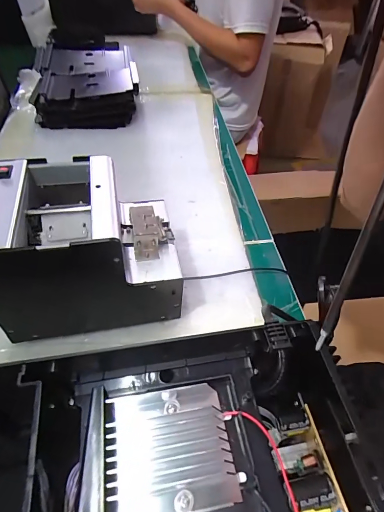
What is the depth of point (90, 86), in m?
0.685
